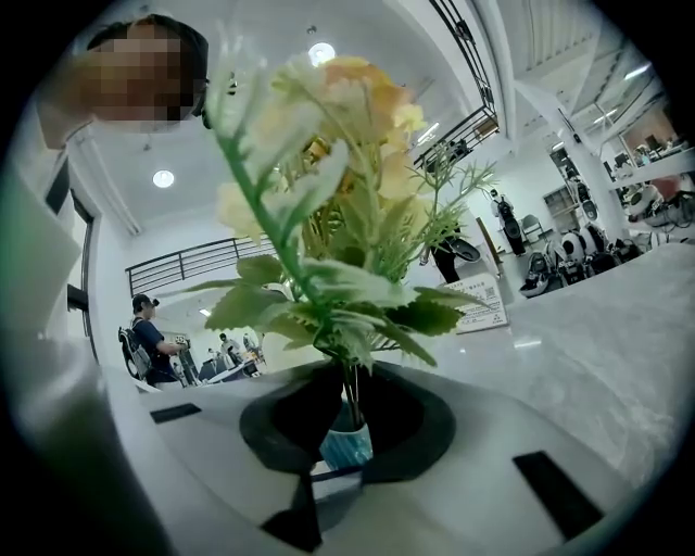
Q: Where along the depth axis is point x=475, y=374, counting from the camera?
A: 0.20 meters
Q: Checking: how far is point x=219, y=270 from my camera right now?
A: 3.58 meters
Q: Find the distance between point x=468, y=337 and the camera.
A: 0.30 meters
